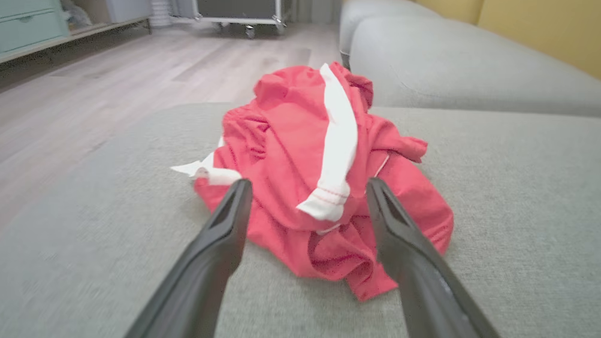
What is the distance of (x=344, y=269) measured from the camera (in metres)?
0.165

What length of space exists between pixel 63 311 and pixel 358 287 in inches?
7.00

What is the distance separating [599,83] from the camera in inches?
26.13

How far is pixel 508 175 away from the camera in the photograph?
10.65 inches

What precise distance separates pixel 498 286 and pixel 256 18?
2563mm

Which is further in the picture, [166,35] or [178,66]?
[166,35]

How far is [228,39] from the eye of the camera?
2.439 meters

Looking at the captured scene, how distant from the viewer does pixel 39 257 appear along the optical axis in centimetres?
20.9

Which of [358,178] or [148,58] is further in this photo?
[148,58]

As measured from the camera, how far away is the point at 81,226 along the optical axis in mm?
231

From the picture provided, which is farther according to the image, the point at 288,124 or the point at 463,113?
the point at 463,113

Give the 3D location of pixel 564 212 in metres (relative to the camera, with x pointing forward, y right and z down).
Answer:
(0.231, 0.218, 0.036)

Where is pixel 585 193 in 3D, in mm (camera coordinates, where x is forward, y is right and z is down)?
(250, 258, 22)

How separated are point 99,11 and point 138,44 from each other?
312 millimetres

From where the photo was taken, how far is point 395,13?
1.578 meters

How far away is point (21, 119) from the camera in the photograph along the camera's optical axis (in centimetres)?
118.4

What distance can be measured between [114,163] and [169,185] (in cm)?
8.7
